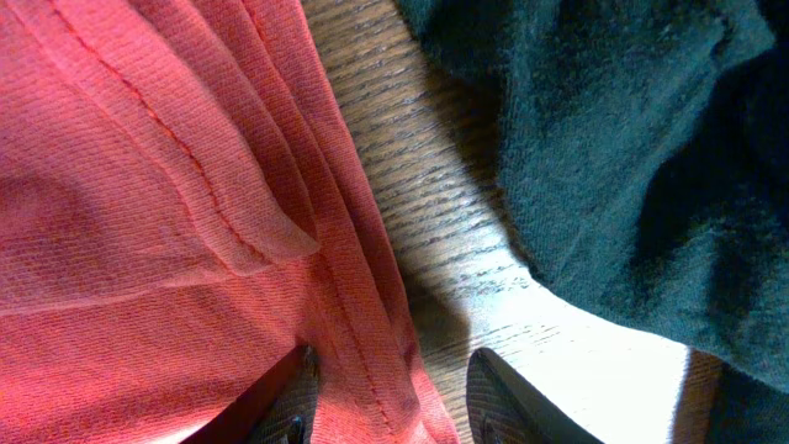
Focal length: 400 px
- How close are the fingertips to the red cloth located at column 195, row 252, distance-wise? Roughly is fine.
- 5 centimetres
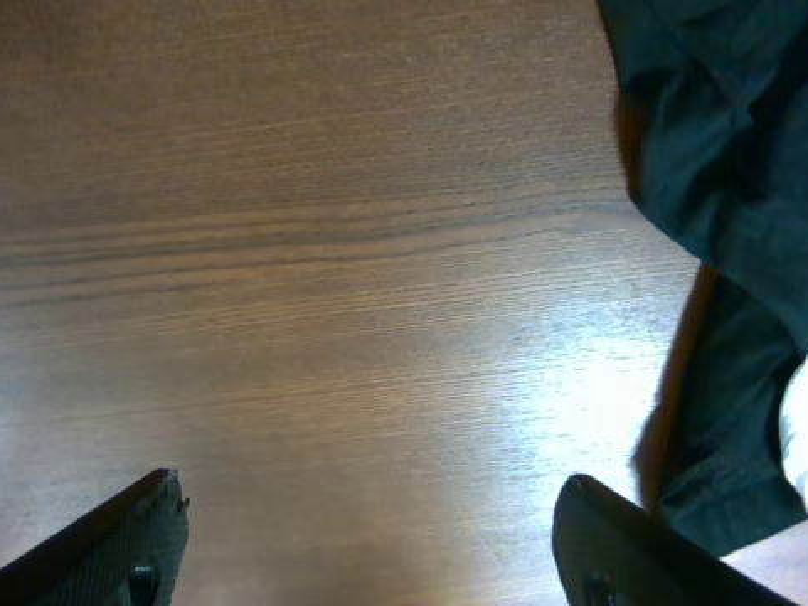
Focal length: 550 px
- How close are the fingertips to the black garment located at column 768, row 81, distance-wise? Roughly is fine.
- 26 centimetres
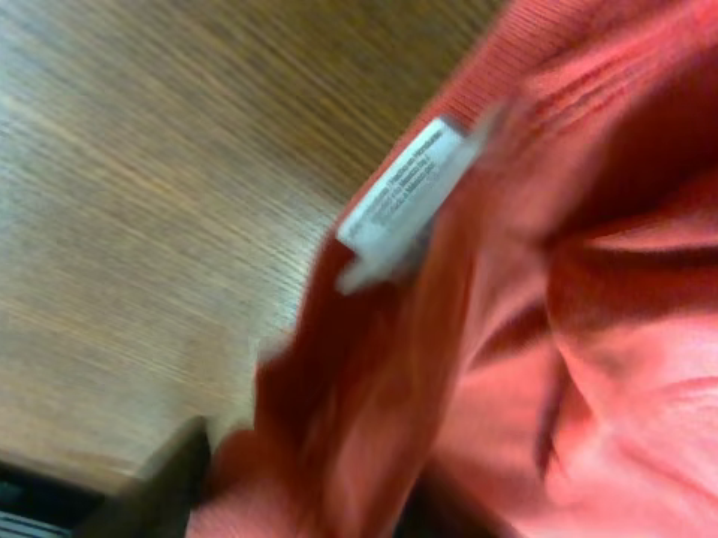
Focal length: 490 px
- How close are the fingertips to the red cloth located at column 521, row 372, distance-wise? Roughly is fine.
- 8 centimetres
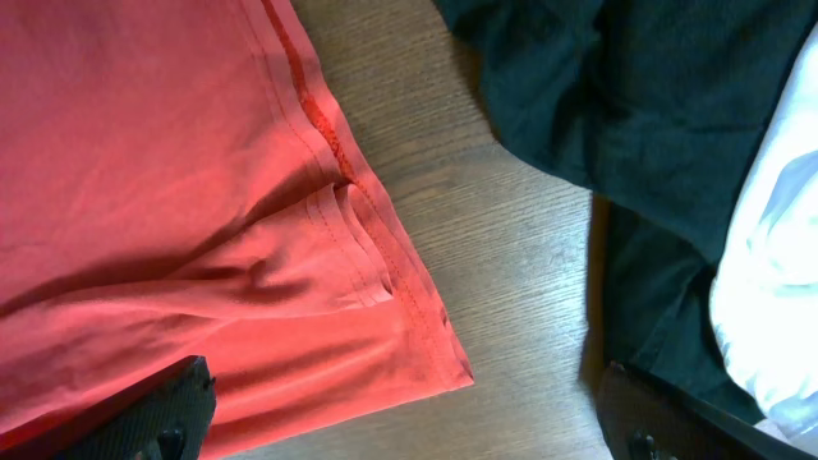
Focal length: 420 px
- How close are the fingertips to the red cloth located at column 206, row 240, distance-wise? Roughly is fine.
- 16 centimetres
